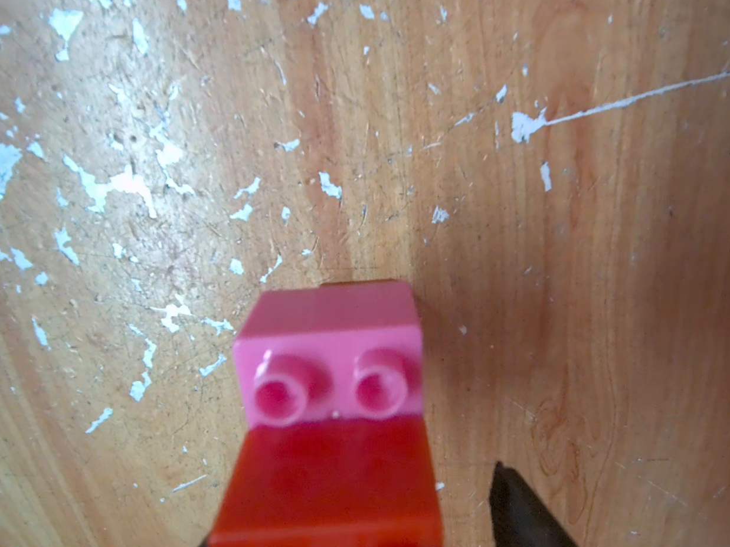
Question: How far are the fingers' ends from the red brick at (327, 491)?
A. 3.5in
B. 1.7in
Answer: B.

